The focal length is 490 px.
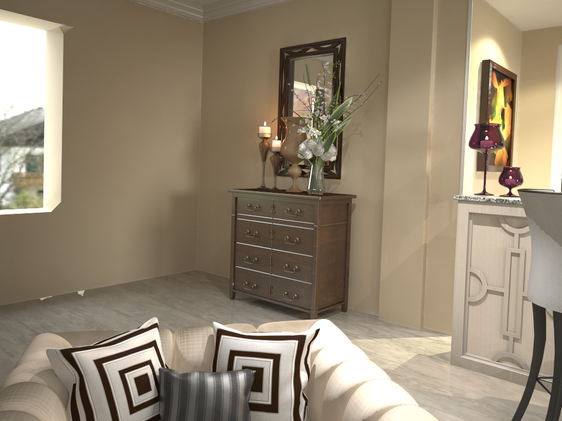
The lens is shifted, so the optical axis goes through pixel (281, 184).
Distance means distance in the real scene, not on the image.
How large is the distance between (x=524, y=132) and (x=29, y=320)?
3650 millimetres

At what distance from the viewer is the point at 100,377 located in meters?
1.00

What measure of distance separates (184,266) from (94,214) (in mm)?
1015

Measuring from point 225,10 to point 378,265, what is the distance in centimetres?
250

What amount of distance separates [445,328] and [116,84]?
294cm

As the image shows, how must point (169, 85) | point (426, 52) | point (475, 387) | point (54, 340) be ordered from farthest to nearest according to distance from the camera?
point (169, 85) > point (426, 52) > point (475, 387) > point (54, 340)

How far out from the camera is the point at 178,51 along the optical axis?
4.21 meters

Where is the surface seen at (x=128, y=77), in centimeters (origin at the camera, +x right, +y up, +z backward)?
(-121, 85, -386)

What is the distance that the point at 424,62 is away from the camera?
2.98 metres

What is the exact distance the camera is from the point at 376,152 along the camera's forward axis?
10.7 ft

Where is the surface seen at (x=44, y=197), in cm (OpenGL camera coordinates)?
(-179, -10, -368)

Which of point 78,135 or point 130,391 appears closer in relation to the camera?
point 130,391

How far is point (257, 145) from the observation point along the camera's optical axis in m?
3.99

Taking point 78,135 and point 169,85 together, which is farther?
point 169,85

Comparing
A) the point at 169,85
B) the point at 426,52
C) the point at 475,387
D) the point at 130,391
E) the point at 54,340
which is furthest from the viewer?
the point at 169,85

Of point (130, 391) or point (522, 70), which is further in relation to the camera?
point (522, 70)

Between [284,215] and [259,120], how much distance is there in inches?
41.8

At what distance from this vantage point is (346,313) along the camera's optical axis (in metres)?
3.32

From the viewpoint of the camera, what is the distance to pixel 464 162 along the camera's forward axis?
2.89 metres

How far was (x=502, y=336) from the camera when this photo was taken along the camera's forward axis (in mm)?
2367

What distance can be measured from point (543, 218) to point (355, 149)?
1777 millimetres

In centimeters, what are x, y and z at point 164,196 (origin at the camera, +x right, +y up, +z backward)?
(-100, -10, -418)

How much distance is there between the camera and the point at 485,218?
95.1 inches
